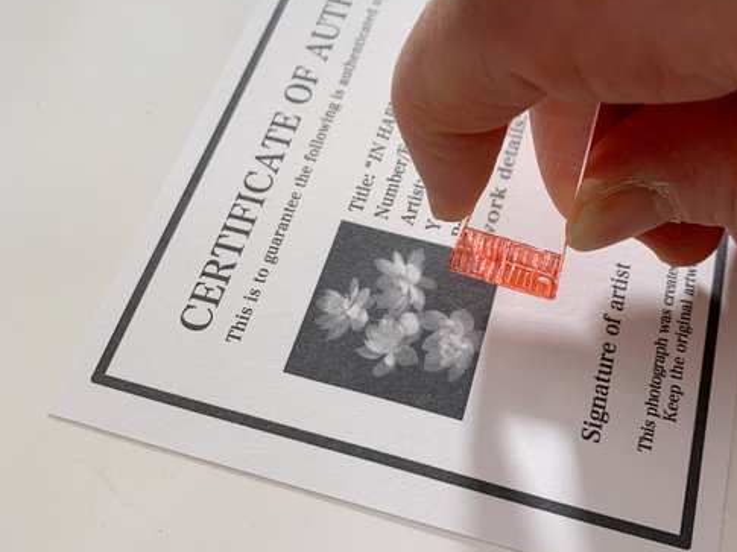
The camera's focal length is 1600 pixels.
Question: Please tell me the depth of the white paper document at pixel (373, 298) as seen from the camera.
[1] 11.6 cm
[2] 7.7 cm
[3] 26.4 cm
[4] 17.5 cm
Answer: 3

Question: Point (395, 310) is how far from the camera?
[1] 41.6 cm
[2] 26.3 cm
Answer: 2

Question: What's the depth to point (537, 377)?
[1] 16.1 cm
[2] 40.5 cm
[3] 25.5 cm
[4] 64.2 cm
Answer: 3

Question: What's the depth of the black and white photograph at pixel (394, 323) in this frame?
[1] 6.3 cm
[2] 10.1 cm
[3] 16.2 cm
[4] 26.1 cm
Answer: 4

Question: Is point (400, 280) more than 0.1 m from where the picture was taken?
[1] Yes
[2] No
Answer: 1

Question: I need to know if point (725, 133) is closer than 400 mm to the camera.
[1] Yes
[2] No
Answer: 1

